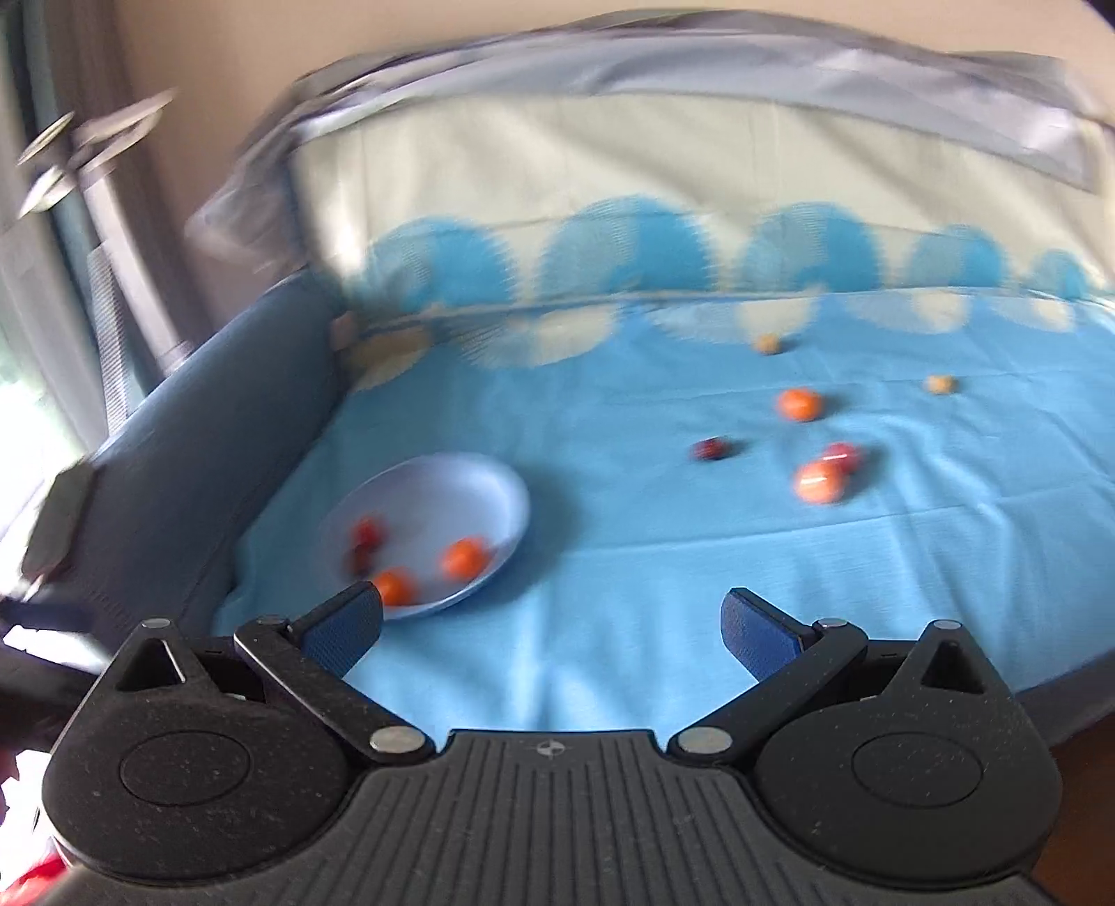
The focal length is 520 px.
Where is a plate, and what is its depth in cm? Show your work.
Location: (443, 498)
Edges: (329, 582), (524, 484)
Size in pixels = √((524 - 329)² + (582 - 484)²) = 218 px
Actual size ≈ 20.1 cm
Distance = focal length × actual size / size in pixels = 520 × 20.1 / 218 = 47.9 cm
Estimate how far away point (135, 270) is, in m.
0.67
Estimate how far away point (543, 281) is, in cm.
74.9
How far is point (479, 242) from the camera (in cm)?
72.5
